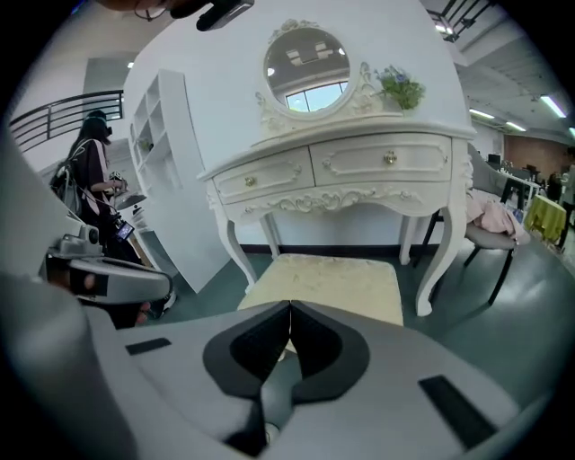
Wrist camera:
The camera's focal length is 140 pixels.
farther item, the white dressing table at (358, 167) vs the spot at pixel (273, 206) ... The spot at pixel (273, 206)
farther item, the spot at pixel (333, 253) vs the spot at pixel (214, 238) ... The spot at pixel (214, 238)
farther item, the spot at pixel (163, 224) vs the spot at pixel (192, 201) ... The spot at pixel (192, 201)
